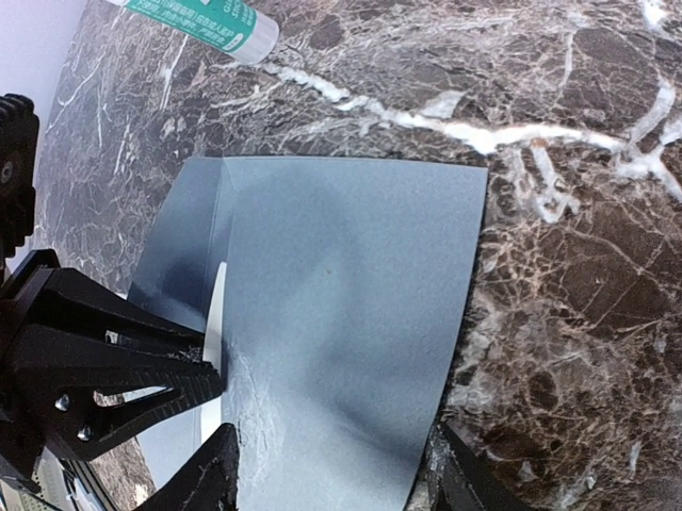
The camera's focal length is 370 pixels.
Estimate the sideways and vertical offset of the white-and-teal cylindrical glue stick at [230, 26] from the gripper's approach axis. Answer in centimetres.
Left: 4.0 cm, up: 11.7 cm
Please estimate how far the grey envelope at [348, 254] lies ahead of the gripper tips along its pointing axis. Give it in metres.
0.039 m
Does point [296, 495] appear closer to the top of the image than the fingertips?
No
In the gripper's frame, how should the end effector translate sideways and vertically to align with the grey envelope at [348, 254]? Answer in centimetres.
Right: 0.5 cm, up: 3.9 cm
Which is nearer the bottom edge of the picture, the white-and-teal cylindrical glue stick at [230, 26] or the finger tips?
The finger tips
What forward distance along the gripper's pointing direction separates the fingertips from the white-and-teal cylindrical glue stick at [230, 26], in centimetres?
8.5 cm
